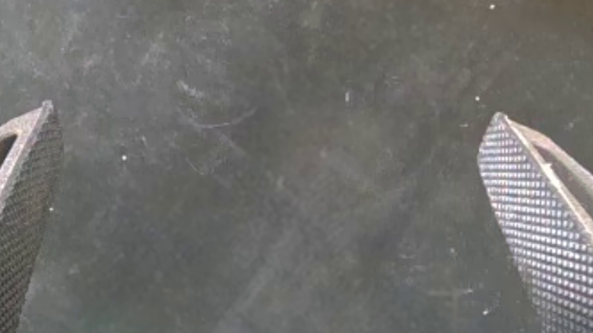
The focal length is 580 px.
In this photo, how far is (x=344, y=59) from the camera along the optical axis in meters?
0.266

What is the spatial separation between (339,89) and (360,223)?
6.1 cm

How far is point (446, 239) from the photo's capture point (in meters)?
0.261

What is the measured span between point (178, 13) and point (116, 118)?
0.194ft

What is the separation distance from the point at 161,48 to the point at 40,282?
13.1 cm

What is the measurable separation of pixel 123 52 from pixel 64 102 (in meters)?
0.039

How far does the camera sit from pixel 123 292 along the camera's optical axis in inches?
10.77

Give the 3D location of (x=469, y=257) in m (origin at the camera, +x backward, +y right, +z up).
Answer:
(-0.260, 0.073, -0.039)

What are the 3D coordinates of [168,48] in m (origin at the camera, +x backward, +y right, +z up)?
(-0.273, -0.062, 0.057)

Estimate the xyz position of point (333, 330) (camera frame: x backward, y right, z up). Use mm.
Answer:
(-265, 16, -74)

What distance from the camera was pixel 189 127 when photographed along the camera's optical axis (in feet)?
0.892

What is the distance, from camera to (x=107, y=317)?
27.4 cm

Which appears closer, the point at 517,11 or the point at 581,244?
the point at 581,244

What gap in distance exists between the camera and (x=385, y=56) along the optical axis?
26.4 centimetres

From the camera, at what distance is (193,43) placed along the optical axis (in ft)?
0.892

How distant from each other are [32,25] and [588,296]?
0.273 m

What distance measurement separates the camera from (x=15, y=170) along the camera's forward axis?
0.334 ft

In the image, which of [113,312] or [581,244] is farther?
[113,312]

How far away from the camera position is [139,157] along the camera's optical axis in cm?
27.4

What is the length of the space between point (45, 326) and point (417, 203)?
0.622 feet
